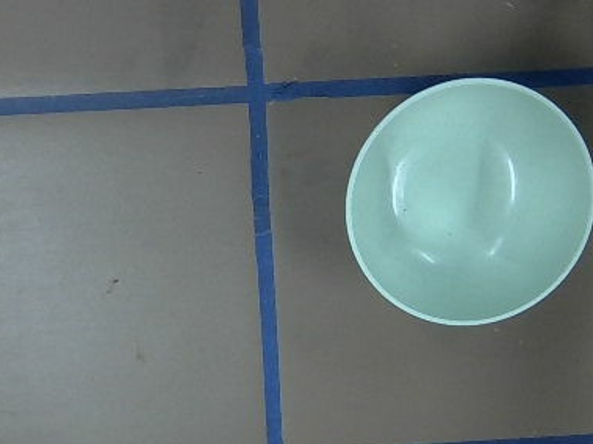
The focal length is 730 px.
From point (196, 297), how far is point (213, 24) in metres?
0.165

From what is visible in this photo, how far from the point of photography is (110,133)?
433 millimetres

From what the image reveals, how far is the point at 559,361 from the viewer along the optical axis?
470 millimetres

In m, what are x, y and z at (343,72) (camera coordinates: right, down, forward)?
(0.027, -0.087, 0.430)

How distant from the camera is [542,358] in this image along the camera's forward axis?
470 mm

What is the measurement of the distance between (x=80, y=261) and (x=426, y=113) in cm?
22.7

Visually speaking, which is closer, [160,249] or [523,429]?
[160,249]

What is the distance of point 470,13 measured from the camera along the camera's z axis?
1.396 ft

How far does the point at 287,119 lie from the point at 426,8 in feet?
0.335

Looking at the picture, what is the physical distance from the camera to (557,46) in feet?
1.413

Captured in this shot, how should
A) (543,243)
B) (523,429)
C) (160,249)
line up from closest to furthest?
(543,243)
(160,249)
(523,429)

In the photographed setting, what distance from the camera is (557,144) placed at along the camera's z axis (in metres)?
0.398

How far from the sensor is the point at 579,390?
47.5cm

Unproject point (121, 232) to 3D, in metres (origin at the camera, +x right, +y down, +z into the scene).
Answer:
(-0.107, 0.006, 0.445)

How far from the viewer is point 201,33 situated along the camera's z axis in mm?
423

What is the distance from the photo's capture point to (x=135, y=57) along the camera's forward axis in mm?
424

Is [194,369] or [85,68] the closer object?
[85,68]

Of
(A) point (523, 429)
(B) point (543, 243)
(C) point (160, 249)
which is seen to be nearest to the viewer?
(B) point (543, 243)

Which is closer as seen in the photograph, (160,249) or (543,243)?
(543,243)

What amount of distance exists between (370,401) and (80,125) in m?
0.250

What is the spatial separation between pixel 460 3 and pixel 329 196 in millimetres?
134

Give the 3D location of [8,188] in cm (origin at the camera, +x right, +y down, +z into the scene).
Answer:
(-17.2, -2.0, 43.7)

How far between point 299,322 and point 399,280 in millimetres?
77
